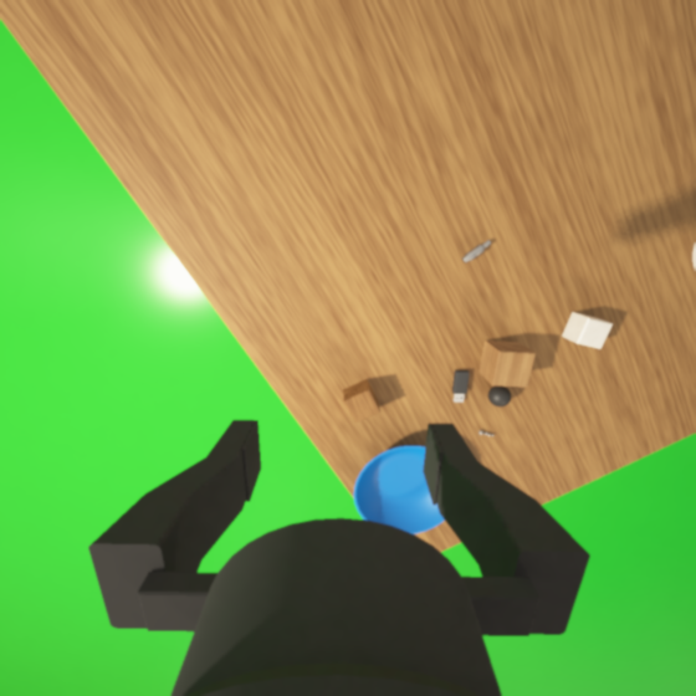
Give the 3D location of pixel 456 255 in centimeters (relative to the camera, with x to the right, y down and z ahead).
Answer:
(12.1, -10.3, 40.1)

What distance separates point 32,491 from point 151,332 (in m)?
0.914

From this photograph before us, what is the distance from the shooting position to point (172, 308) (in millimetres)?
1284

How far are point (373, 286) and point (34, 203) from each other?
134.0cm

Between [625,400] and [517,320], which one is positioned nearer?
[517,320]

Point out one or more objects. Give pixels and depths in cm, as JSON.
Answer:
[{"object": "bowl", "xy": [397, 491], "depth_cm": 49.7}, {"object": "ball", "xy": [500, 395], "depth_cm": 43.2}, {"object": "cube", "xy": [361, 400], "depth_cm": 41.8}, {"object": "plug", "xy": [460, 384], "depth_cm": 44.3}, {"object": "block", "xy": [506, 363], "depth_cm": 40.0}]

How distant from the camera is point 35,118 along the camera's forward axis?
3.556 ft

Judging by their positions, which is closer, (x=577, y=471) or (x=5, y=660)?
(x=577, y=471)

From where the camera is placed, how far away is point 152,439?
1.449 metres

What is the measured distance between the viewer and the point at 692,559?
5.859 ft

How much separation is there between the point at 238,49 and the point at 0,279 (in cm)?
140.7

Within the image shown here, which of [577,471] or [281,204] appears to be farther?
[577,471]

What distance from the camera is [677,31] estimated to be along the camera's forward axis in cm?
34.2

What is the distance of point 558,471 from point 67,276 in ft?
4.963

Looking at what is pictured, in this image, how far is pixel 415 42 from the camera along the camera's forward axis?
33.7 cm

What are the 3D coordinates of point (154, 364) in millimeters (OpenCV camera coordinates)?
(-725, 63, 1348)

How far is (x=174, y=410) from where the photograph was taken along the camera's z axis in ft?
4.634

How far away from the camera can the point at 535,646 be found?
1.949 meters
